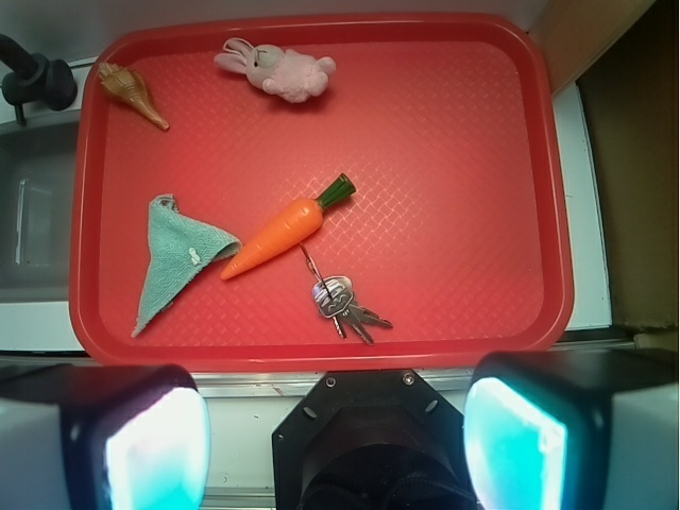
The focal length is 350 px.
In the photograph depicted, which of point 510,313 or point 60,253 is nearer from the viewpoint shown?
point 510,313

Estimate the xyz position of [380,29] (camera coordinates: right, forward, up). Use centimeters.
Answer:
(5.2, 30.6, 20.8)

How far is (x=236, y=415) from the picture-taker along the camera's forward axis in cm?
29.5

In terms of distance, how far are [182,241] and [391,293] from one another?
6.88 inches

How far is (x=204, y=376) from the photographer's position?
0.286 meters

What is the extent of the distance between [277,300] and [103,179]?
0.635ft

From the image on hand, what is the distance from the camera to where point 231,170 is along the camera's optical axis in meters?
0.305

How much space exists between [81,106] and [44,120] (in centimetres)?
5.8

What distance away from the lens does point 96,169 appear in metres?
0.301

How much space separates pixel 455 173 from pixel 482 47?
5.06 inches

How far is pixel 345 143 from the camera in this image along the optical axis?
30.5 centimetres

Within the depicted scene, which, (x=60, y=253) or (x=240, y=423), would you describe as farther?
(x=60, y=253)

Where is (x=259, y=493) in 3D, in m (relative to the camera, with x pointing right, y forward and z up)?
(-0.054, 0.289, -0.200)

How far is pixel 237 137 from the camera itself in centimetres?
30.8

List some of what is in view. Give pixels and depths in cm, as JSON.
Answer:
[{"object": "blue cloth", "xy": [175, 260], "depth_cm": 27.9}]

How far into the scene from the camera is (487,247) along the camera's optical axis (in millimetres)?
293

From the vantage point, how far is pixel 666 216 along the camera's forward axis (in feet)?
0.763
